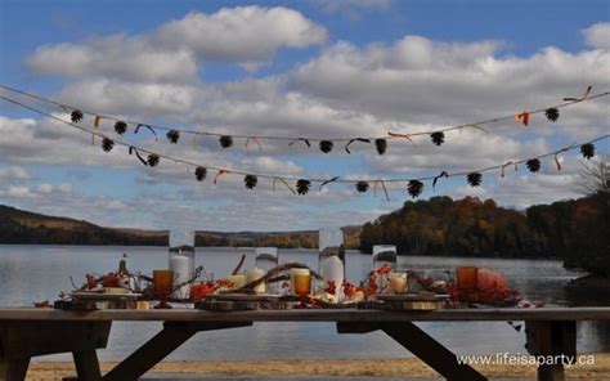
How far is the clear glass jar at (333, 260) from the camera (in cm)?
393.8
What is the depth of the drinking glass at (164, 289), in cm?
393.0
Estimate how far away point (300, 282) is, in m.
3.83
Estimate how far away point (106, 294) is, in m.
3.62
